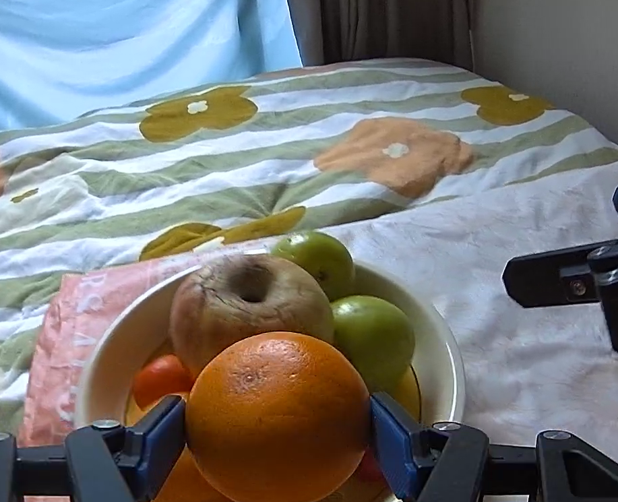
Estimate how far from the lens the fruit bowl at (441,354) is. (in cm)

24.8 cm.

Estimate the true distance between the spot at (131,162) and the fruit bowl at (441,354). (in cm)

82.9 cm.

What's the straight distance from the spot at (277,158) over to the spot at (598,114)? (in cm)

80.5 cm.

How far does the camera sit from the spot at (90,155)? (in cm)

95.2 cm.

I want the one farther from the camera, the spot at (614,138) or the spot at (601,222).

The spot at (614,138).

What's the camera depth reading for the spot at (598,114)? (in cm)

105.8 cm.

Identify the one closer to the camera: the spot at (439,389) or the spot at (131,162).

The spot at (439,389).

